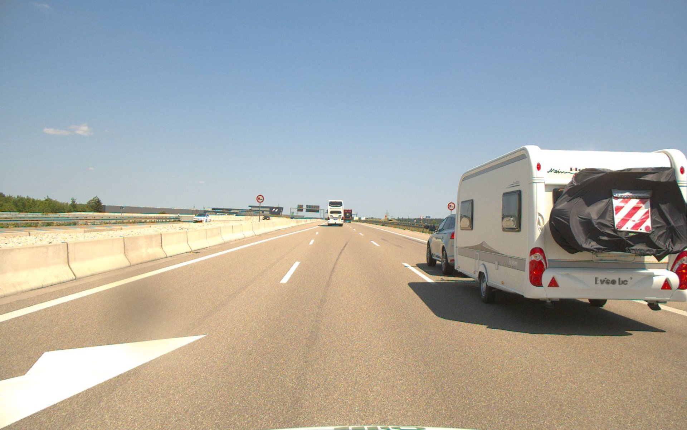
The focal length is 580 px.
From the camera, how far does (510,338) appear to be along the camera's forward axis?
7410 millimetres

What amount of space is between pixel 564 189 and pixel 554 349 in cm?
182

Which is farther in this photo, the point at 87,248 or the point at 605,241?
the point at 87,248

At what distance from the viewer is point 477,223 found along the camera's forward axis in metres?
11.7

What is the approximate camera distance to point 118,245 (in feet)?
52.6

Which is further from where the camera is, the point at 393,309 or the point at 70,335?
the point at 393,309

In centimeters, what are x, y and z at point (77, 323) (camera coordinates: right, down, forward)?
(-371, 145, 788)

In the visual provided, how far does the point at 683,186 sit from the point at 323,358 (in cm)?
450

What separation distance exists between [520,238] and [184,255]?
50.0 feet

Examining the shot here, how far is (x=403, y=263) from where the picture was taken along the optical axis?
19103mm

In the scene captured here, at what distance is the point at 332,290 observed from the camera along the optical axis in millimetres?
11901

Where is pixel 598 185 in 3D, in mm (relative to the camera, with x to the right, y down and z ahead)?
(3023, -305, 7014)

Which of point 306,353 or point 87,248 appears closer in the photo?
point 306,353

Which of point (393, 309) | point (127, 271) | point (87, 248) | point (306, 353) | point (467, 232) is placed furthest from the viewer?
point (127, 271)

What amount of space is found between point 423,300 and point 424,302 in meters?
0.37

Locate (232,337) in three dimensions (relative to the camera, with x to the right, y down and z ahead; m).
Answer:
(-1.45, 1.49, 7.18)

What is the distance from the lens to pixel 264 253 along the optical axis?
22837 mm

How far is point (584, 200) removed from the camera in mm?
7018

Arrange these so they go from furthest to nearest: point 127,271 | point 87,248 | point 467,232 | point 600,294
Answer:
point 127,271 > point 87,248 > point 467,232 > point 600,294

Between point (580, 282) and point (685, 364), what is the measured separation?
133 cm

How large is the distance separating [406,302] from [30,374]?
6.32 m

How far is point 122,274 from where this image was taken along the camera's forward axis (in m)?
14.2

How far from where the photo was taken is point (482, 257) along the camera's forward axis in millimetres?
10944
